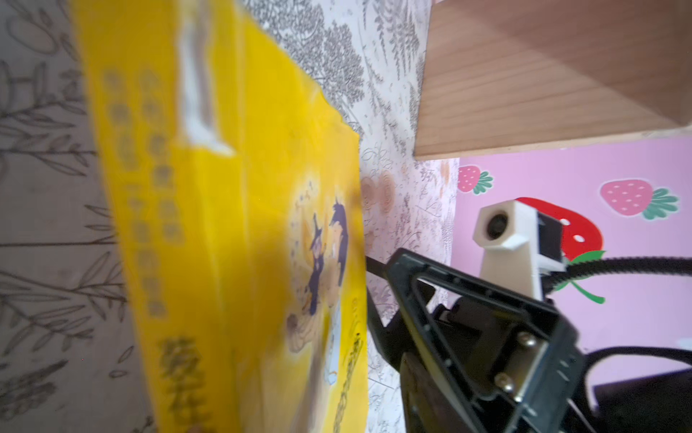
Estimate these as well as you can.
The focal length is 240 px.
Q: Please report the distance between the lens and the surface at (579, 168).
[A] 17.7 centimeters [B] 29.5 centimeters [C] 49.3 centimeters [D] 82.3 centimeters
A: [C] 49.3 centimeters
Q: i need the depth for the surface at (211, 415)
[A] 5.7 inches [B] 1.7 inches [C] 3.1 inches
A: [C] 3.1 inches
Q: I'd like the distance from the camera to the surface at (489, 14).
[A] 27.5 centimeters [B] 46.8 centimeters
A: [A] 27.5 centimeters
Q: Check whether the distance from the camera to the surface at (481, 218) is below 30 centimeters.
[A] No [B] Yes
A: [B] Yes
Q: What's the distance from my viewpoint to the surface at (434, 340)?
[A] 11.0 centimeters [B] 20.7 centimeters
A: [A] 11.0 centimeters
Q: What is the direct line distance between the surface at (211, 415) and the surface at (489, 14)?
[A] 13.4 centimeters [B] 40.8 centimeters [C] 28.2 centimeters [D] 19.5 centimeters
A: [B] 40.8 centimeters
